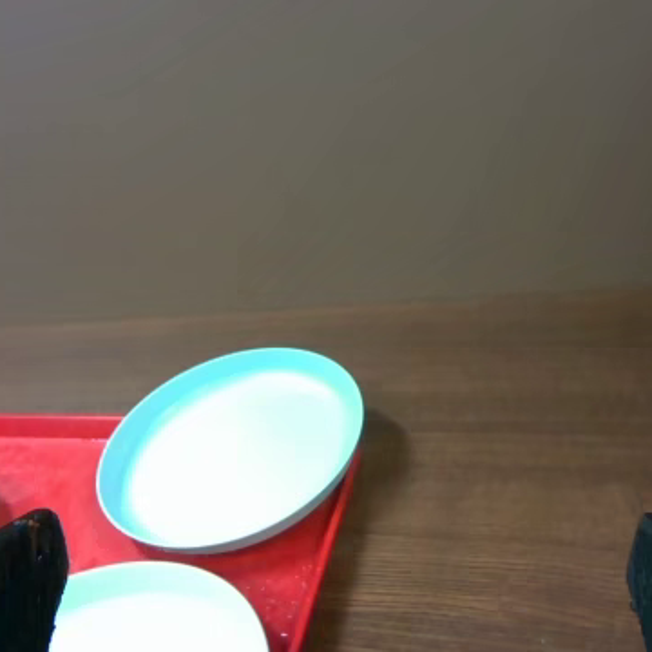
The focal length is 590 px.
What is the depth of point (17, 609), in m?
0.08
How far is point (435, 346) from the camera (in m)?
0.53
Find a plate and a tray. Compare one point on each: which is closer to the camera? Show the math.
Plate: pixel (230, 450), depth ≈ 41.4 cm
Tray: pixel (33, 451), depth ≈ 46.4 cm
Depths: 41.4 < 46.4
Answer: plate
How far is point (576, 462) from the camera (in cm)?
36.7
